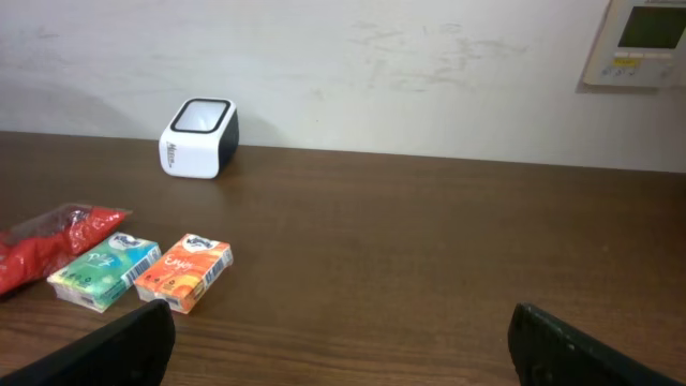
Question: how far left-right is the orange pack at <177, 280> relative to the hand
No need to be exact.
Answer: left by 14cm

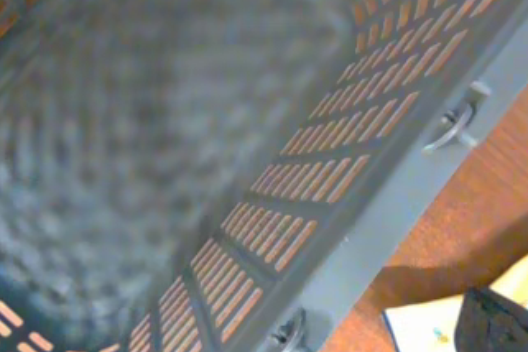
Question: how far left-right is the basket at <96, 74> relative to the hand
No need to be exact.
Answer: left by 9cm

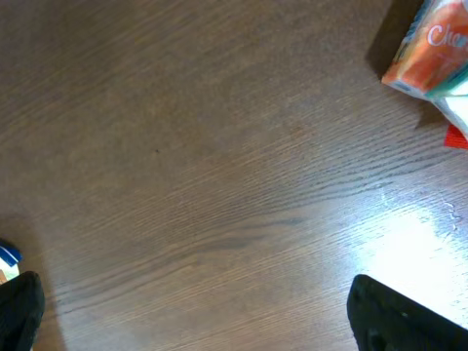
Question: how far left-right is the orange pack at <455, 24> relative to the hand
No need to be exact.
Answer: right by 17cm

